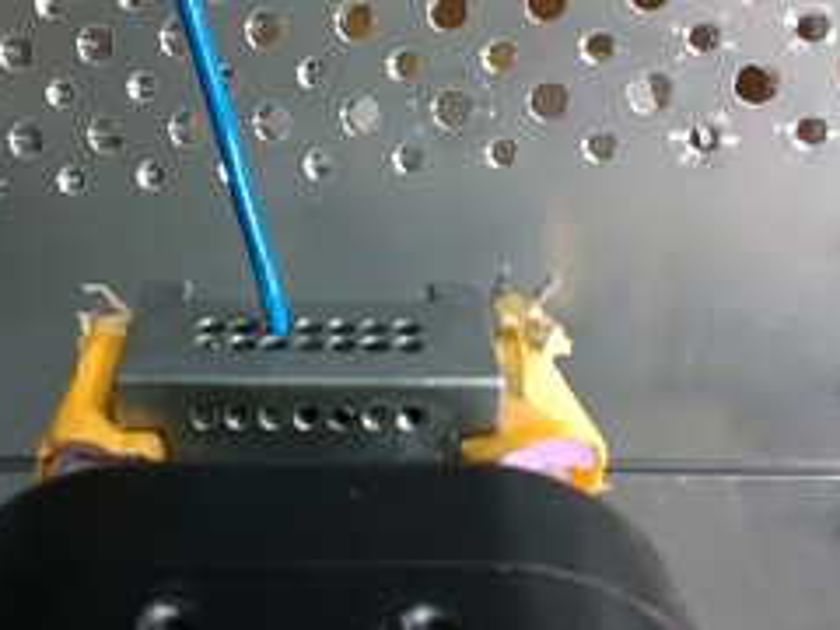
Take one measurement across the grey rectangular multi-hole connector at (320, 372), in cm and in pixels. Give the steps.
Actual size ≈ 4.3 cm
Edge pixels: (120, 372), (498, 372)
Size in pixels = 498 - 120 = 378 px
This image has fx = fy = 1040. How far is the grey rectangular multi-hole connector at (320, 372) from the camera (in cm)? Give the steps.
Depth = focal length · actual size / size in pixels = 1040 · 4.3 / 378 = 11.8 cm
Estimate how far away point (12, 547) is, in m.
0.08
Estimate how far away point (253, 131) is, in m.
0.23
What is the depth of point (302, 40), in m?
0.23
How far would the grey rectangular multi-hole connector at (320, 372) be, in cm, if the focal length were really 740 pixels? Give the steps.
Depth = focal length · actual size / size in pixels = 740 · 4.3 / 378 = 8.4 cm
